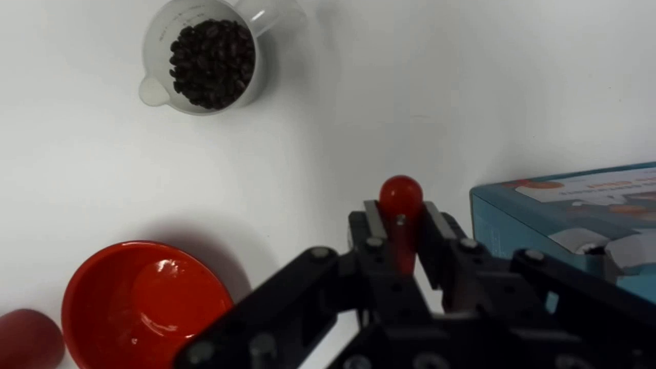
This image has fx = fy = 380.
The red bowl at [149, 302] sits 387 mm from the camera.
Pixel [77, 81] sits 353 mm from the camera.
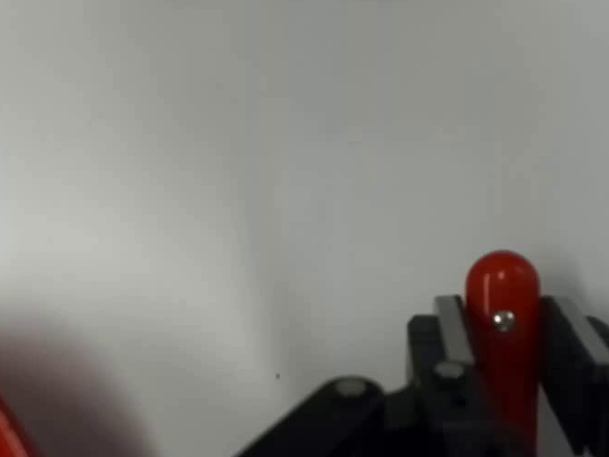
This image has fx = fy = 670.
The fork at [502, 274] sits 154 mm from the camera.
Pixel [415, 41] sits 198 mm from the camera.
